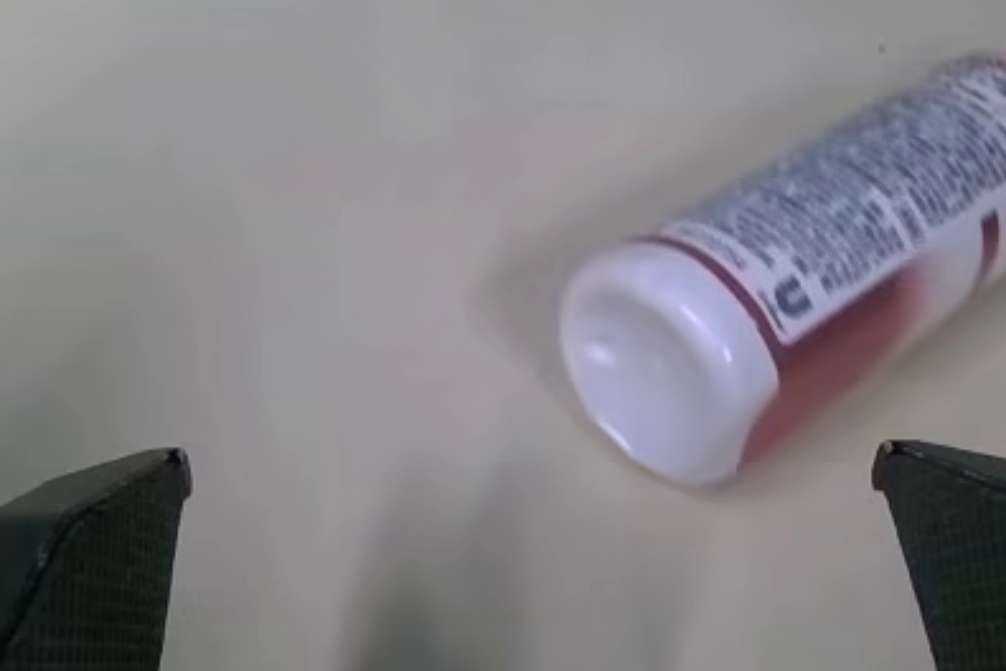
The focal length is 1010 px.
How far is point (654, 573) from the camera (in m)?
0.151
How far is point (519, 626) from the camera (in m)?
0.144
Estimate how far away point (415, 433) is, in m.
0.166
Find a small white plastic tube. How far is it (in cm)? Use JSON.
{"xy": [715, 331], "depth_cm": 14.3}
